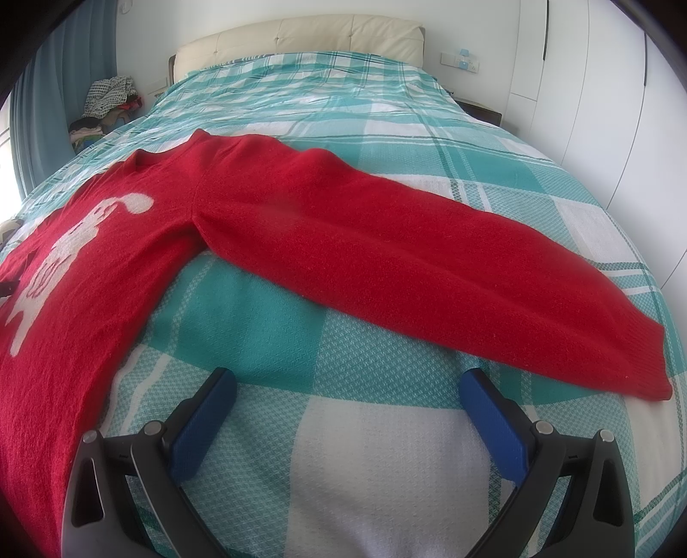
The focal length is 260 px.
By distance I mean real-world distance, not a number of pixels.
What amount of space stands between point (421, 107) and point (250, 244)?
1.630 ft

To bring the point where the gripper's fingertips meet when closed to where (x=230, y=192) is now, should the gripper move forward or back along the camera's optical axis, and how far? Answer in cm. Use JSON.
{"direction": "forward", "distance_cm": 4.2}

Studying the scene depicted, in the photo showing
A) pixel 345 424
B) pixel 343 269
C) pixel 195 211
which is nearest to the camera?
pixel 345 424

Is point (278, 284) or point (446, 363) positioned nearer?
point (446, 363)

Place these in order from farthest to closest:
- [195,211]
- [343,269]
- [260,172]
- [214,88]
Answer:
[214,88], [260,172], [195,211], [343,269]

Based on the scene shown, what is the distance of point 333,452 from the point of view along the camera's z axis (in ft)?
0.26

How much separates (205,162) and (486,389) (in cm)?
28.5

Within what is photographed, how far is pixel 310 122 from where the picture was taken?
298 millimetres

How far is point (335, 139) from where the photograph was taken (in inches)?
9.65

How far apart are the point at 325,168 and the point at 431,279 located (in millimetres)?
123

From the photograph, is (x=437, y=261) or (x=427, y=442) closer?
(x=427, y=442)

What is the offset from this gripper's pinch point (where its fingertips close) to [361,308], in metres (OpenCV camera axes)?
(0.005, -0.030, -0.014)

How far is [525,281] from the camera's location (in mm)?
120

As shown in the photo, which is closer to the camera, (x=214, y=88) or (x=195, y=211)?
(x=195, y=211)

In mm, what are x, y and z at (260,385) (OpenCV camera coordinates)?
(-35, 37, 98)

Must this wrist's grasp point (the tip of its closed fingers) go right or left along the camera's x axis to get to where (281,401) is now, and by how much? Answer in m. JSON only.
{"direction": "left", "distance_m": 0.026}

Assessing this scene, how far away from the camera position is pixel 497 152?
22.3cm

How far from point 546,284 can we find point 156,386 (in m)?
0.20

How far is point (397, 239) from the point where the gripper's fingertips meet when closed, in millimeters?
73

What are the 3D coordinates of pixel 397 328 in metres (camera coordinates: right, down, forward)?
(0.021, 0.015, 0.111)

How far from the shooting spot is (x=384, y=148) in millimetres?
223

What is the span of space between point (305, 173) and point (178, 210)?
0.332 ft

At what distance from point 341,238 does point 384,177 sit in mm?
84

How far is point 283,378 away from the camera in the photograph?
0.10 meters

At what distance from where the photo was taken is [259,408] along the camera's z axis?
9.1 cm

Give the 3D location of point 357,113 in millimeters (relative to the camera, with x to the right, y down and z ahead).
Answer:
(15, -284, 346)

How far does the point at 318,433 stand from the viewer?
85mm
